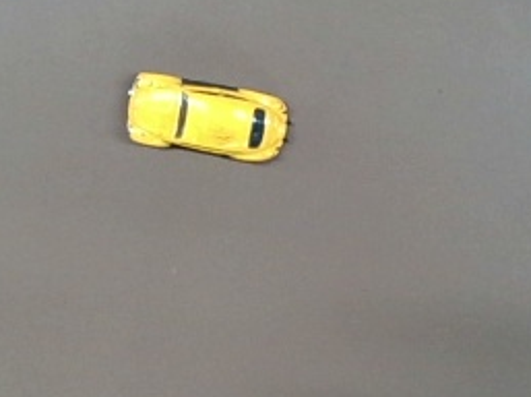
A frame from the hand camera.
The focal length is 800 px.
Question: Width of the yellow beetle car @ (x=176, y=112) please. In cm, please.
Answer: 4.3 cm.

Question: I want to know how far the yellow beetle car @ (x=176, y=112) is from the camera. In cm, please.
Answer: 51.7 cm.

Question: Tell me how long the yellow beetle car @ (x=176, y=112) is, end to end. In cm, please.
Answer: 10.6 cm.

